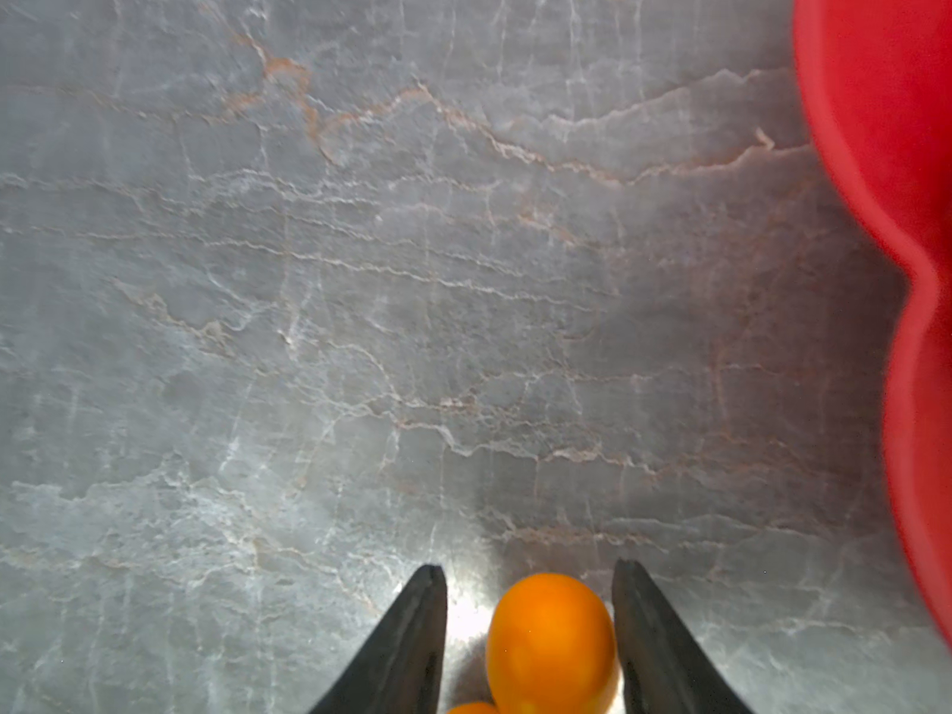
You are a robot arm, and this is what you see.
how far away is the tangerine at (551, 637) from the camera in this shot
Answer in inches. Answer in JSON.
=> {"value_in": 3.5}
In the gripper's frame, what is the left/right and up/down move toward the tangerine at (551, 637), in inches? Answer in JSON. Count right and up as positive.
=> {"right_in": 0.2, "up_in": -0.2}
